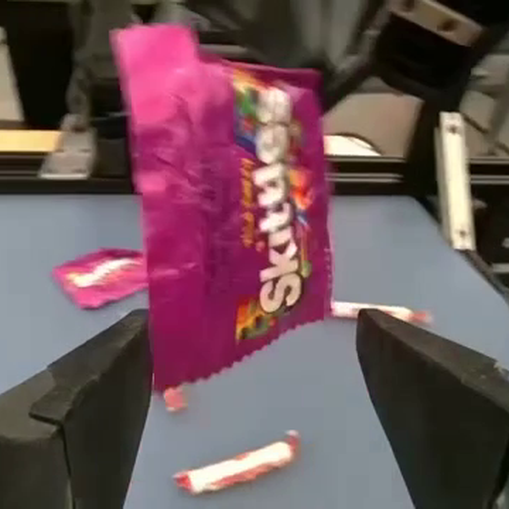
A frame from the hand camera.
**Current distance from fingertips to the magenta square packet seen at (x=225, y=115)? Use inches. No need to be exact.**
2 in

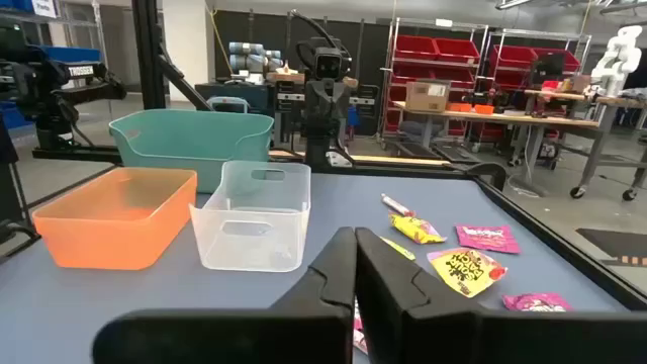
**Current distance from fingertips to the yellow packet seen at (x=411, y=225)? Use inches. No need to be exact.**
16 in

